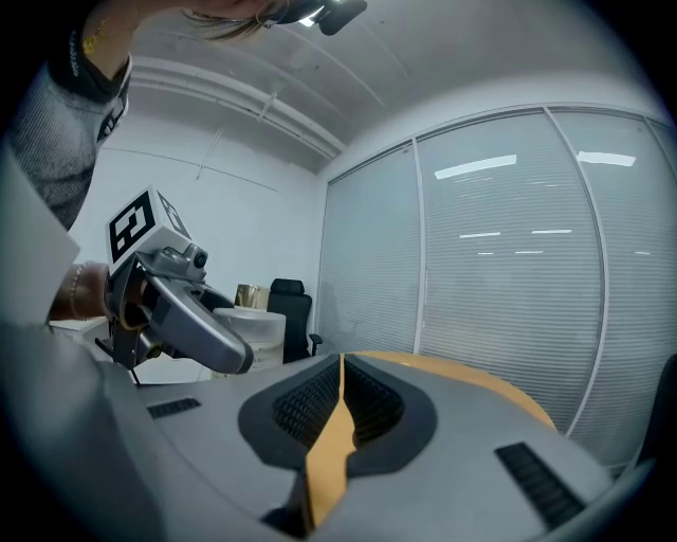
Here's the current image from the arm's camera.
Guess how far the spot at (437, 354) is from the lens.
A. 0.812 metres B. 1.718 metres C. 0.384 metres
A
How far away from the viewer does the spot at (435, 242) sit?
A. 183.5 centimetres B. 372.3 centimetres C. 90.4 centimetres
C
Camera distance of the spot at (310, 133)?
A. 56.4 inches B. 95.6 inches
A
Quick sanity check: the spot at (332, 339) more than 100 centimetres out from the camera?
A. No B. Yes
B
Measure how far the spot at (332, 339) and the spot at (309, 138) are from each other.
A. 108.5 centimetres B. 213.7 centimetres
B
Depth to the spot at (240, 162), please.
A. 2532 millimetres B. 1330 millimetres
B
